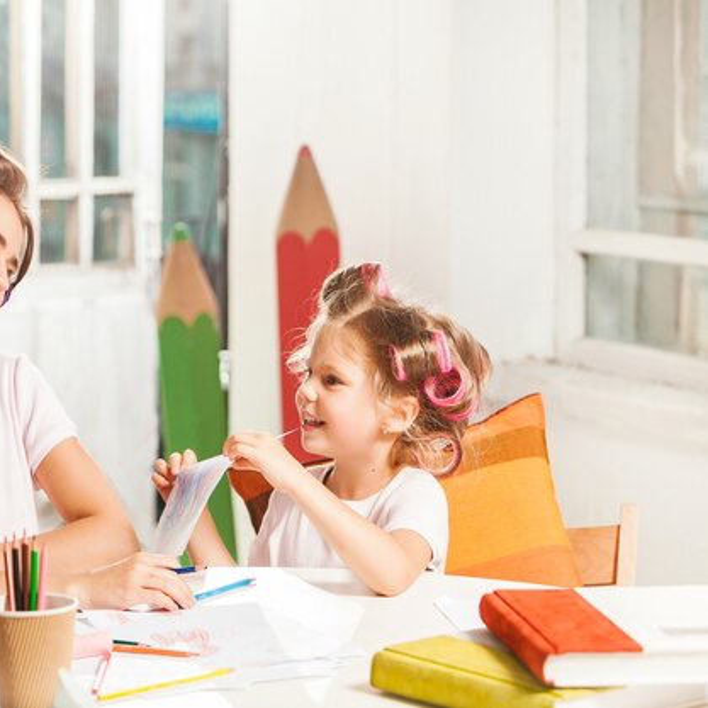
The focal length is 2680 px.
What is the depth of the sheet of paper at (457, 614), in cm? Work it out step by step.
Edge pixels: (435, 607), (478, 607)
Real size parallel to the image plane ≈ 4.8 cm
Size in pixels = 478 − 435 = 43 px
Depth = focal length × real size / size in pixels = 2680 × 4.8 / 43 = 299.2 cm
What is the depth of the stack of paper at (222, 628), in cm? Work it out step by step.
Edge pixels: (115, 653), (362, 617)
Real size parallel to the image plane ≈ 27.1 cm
Size in pixels = √((362 − 115)² + (653 − 617)²) = 250 px
Depth = focal length × real size / size in pixels = 2680 × 27.1 / 250 = 290.5 cm
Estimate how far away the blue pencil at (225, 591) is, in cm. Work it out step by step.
Edge pixels: (195, 599), (255, 579)
Real size parallel to the image plane ≈ 7.3 cm
Size in pixels = √((255 − 195)² + (599 − 579)²) = 63 px
Depth = focal length × real size / size in pixels = 2680 × 7.3 / 63 = 310.5 cm
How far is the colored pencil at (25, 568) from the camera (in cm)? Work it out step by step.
Edge pixels: (25, 535), (25, 610)
Real size parallel to the image plane ≈ 7.5 cm
Size in pixels = 610 − 535 = 75 px
Depth = focal length × real size / size in pixels = 2680 × 7.5 / 75 = 268.0 cm
